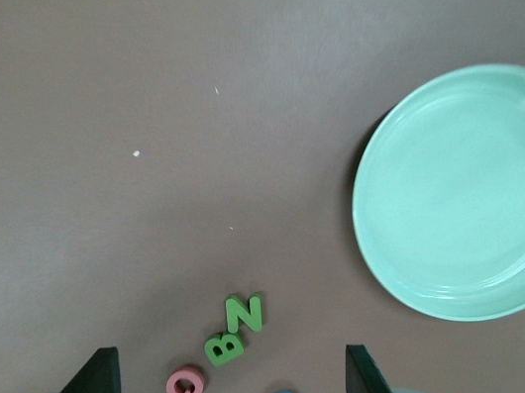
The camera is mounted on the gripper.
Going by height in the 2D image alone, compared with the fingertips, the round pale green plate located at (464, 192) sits higher.
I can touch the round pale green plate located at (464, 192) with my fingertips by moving 182 mm to the right, 59 mm up and 156 mm forward.
